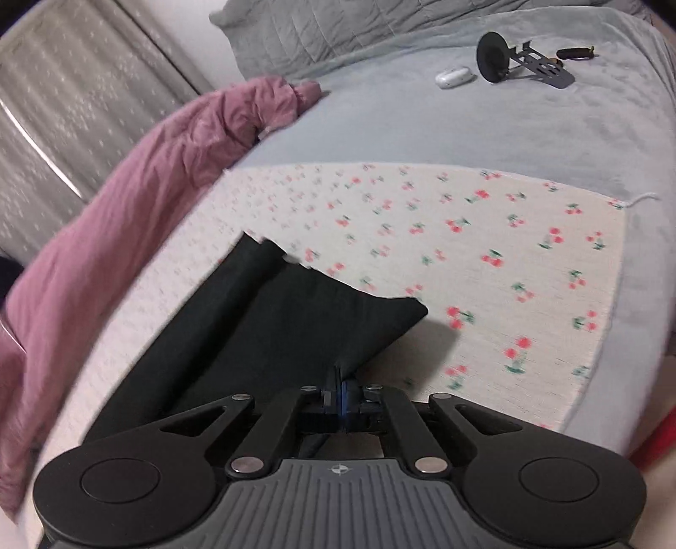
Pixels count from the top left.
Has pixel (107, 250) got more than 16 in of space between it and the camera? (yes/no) yes
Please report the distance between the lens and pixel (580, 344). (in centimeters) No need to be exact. ~12 cm
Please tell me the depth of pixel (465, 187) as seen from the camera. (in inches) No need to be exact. ~9 in
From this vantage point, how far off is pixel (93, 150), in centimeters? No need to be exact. ~155 cm
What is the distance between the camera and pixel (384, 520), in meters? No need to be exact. ~0.04 m
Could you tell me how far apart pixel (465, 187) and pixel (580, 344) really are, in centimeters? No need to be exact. ~16 cm
